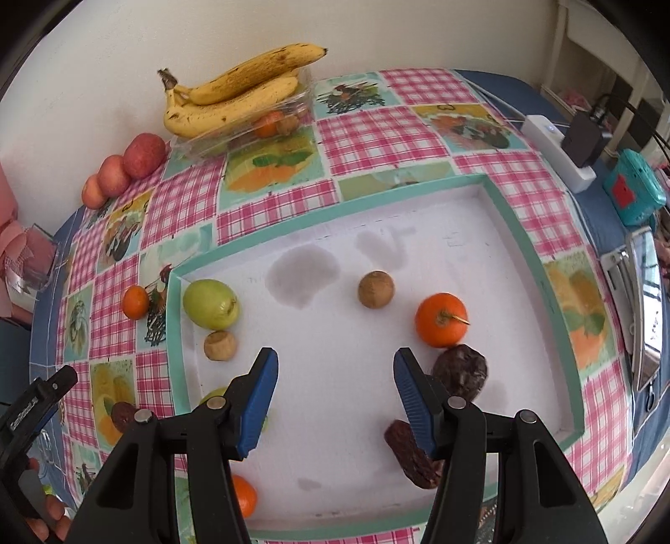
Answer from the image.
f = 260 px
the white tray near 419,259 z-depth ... 192mm.
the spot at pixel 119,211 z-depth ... 298mm.
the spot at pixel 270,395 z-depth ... 99mm.
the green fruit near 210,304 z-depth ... 172mm.
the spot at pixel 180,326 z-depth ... 192mm.
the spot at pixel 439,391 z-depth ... 80mm.
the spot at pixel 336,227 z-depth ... 207mm.
